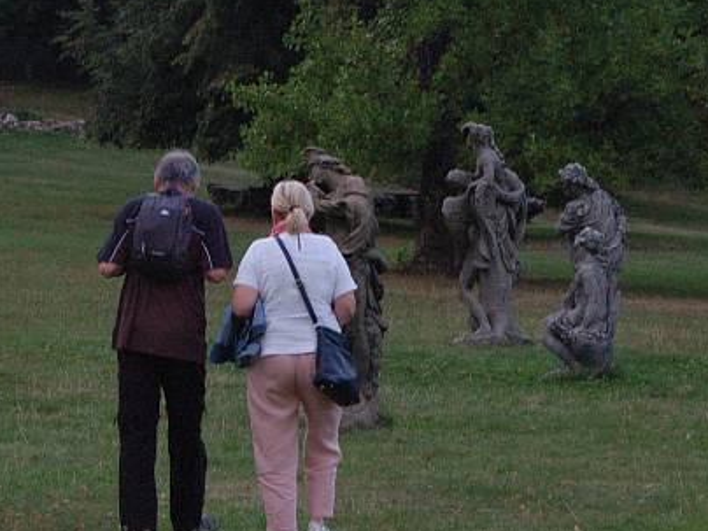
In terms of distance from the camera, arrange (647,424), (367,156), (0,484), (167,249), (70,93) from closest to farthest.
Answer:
1. (167,249)
2. (0,484)
3. (647,424)
4. (367,156)
5. (70,93)

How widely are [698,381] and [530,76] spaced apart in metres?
12.4

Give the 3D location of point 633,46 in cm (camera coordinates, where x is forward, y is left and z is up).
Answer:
(3340, -423, 332)

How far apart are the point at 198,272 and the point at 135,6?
124 ft

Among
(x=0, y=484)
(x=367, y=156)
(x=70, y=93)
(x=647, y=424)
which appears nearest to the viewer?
(x=0, y=484)

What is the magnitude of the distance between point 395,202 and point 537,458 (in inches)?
1326

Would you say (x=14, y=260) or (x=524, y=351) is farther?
(x=14, y=260)

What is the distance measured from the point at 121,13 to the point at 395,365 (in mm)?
29642

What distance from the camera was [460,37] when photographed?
33030mm

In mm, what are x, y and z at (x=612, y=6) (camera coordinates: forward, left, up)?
(33683, -3949, 3963)

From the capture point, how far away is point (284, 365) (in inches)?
445

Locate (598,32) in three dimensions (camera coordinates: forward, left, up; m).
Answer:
(33.29, -3.69, 3.52)

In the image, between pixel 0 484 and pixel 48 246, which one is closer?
pixel 0 484

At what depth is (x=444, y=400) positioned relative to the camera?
1896cm

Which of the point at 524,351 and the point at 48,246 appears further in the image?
the point at 48,246

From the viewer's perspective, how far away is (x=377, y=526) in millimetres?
12597

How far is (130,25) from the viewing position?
48.9m

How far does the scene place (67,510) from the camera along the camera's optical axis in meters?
12.7

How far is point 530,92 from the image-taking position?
32.6 metres

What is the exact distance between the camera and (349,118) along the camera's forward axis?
105 feet

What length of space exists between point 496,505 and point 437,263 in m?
22.2

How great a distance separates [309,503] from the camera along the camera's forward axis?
38.8 ft

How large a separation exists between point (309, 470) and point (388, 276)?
22794 millimetres
